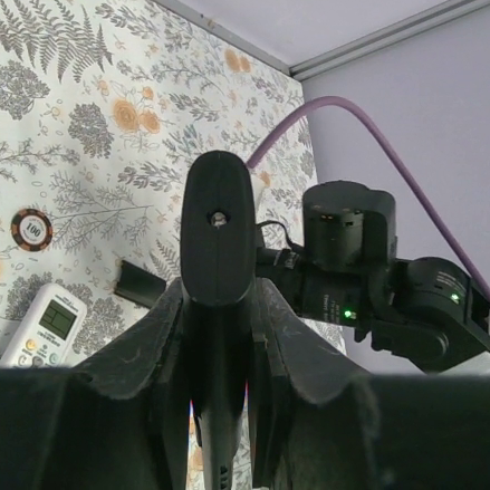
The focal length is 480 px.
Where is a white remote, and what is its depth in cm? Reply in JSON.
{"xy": [41, 342], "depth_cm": 40.2}
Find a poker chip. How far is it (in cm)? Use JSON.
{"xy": [31, 230], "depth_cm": 43.7}
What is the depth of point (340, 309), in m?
0.39
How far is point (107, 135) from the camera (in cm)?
53.6
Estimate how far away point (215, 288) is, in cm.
9.2
